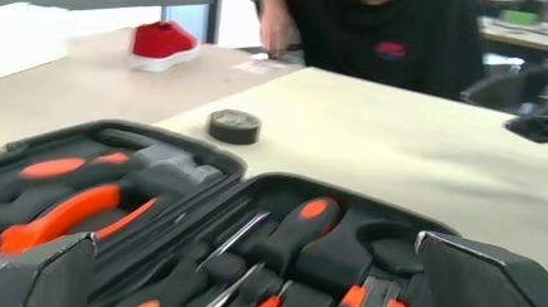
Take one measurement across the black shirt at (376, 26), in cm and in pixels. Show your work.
Physical size: about 32.1 cm
Opposite edges: (301, 35), (476, 16)
Apparent size = sqrt((476 - 301)^2 + (35 - 16)^2) = 176 px
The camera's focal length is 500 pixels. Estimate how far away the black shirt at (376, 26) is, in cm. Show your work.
Depth = focal length * physical size / apparent size = 500 * 32.1 / 176 = 91.2 cm
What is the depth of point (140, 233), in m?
0.259
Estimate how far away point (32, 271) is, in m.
0.075
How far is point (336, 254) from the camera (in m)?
0.269
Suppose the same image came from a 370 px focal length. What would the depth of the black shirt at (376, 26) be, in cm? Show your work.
Depth = focal length * physical size / apparent size = 370 * 32.1 / 176 = 67.5 cm
